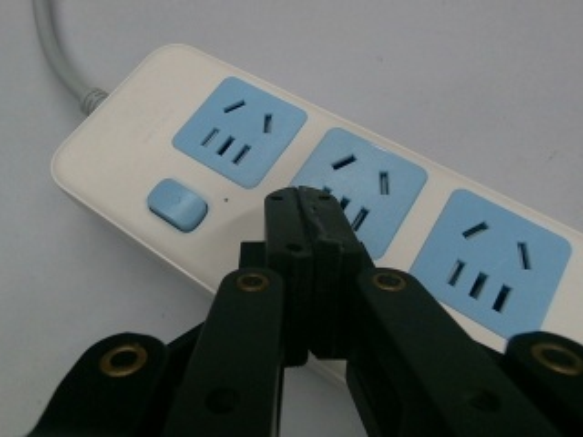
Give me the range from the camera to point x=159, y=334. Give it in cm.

That's 13.2 cm.

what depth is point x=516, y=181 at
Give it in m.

I'd estimate 0.154 m.

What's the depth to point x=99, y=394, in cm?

5.2 cm from the camera.

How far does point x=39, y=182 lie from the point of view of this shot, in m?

Its depth is about 0.156 m.

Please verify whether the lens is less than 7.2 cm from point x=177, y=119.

No

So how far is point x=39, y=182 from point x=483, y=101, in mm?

About 188 mm apart.

